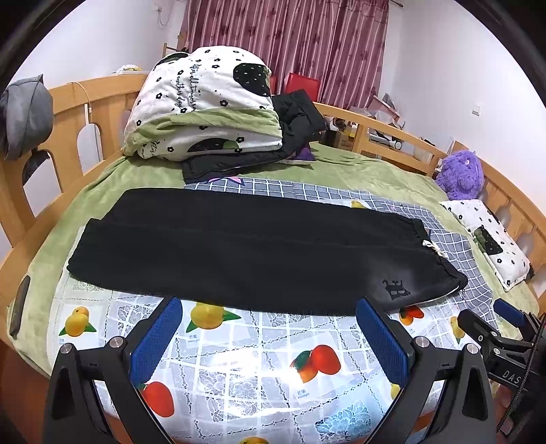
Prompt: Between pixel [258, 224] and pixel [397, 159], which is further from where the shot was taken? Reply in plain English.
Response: Of the pair pixel [397, 159] and pixel [258, 224], the one farther out is pixel [397, 159].

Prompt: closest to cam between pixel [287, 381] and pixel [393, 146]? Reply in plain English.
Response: From the camera's viewpoint, the closer of pixel [287, 381] and pixel [393, 146] is pixel [287, 381].

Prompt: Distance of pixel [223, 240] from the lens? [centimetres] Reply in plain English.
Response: The distance between the lens and pixel [223, 240] is 41.0 cm.

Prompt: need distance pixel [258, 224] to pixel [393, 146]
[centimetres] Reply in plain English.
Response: Pixel [258, 224] and pixel [393, 146] are 216.7 cm apart.

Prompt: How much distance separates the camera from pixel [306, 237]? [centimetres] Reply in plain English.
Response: The camera sees pixel [306, 237] at a depth of 46.2 cm.

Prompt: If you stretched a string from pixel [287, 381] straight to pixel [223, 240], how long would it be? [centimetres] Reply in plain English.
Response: The Euclidean distance from pixel [287, 381] to pixel [223, 240] measures 28.1 cm.

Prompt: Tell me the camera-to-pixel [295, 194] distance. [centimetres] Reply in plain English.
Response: Pixel [295, 194] lies at roughly 62.6 cm from the camera.

